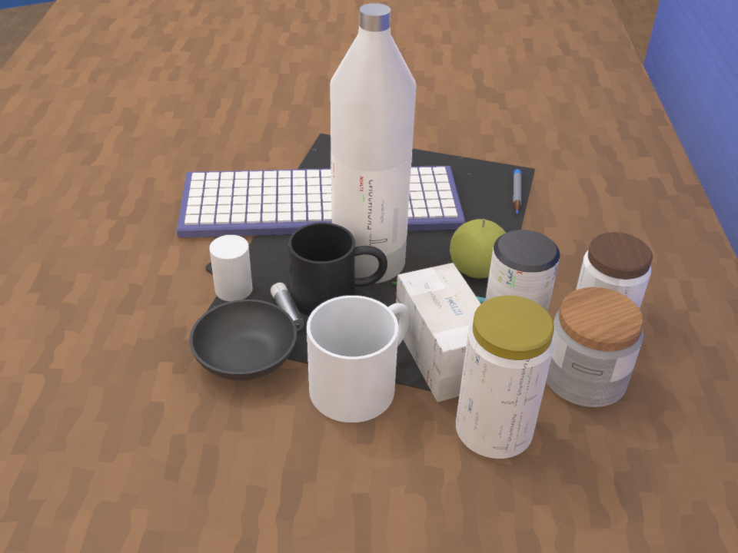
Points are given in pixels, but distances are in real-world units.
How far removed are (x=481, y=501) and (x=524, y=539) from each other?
1.97 inches

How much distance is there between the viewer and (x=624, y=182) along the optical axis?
44.75 inches

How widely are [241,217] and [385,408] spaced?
341mm

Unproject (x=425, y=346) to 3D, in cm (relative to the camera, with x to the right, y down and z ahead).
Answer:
(5.6, 6.9, 82.4)

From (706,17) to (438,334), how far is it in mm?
967

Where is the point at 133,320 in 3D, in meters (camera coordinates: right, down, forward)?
(-0.259, 0.049, 0.909)

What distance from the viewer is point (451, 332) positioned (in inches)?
31.43

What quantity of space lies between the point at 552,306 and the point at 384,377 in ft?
0.849

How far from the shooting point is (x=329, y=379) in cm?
77.2

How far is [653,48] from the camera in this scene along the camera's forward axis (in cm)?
171.3

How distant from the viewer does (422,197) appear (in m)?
1.068

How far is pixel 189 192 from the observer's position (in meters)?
1.065

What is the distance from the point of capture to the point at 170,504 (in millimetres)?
732

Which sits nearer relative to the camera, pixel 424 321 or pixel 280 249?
pixel 424 321

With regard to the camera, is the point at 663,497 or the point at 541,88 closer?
the point at 663,497

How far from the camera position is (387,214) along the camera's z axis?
2.957ft

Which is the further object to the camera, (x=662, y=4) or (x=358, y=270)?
(x=662, y=4)

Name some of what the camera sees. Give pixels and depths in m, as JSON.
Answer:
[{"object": "pen", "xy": [516, 190], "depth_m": 1.096}, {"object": "battery", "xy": [287, 303], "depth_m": 0.905}]
